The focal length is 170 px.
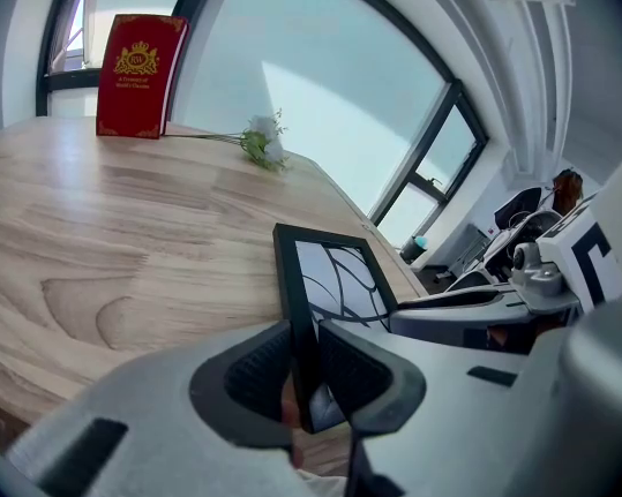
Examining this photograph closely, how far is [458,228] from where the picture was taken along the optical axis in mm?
1674

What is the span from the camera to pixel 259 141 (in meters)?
0.318

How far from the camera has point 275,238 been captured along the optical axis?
144mm

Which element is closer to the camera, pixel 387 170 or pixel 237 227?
pixel 237 227

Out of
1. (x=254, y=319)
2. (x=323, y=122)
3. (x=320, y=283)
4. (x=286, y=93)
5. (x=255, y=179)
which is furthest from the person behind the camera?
(x=323, y=122)

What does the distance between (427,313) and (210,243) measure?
0.188 metres

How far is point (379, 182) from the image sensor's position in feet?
4.381

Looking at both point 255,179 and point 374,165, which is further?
point 374,165

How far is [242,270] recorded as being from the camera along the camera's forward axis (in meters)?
0.143

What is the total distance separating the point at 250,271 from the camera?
14.6 cm

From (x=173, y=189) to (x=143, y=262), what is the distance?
0.120m

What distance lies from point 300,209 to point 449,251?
254.5 cm

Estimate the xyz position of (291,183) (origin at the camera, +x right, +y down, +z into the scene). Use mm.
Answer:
(-40, -134, 344)

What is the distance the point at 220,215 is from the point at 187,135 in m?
0.344

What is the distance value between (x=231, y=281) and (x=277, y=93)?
1.043 m

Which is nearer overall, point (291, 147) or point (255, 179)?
point (255, 179)

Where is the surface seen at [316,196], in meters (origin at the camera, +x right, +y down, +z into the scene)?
(0.012, -0.107, 0.348)

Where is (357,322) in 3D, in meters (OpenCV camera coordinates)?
(0.038, 0.060, 0.135)

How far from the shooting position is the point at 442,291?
1976 mm

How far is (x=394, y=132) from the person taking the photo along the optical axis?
3.453 ft

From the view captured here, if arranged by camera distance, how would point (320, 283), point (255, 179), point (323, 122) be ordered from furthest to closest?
point (323, 122)
point (255, 179)
point (320, 283)

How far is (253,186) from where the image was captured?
0.267 metres

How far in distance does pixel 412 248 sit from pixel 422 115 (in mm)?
1301
